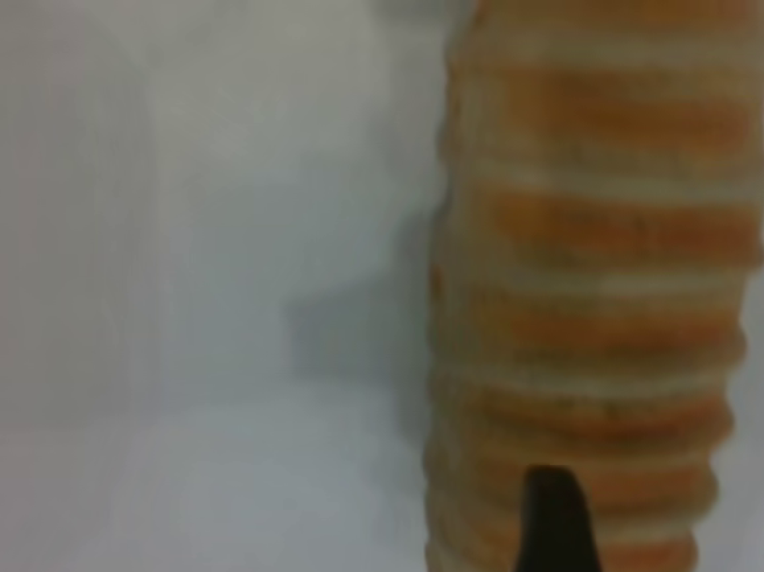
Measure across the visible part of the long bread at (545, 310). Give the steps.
Physical span ≈ 6.2 cm
Edges: (428, 302), (742, 326)
Span in the image = √((742 − 428)² + (326 − 302)²) = 315 px
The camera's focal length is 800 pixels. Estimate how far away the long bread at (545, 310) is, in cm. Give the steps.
Distance from the camera = focal length × physical span / span in the image = 800 × 6.2 / 315 = 15.7 cm
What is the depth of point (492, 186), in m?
0.147
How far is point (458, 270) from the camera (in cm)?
15.4
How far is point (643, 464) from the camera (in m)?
0.154
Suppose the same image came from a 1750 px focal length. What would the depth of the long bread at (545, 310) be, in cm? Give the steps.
Distance from the camera = focal length × physical span / span in the image = 1750 × 6.2 / 315 = 34.4 cm
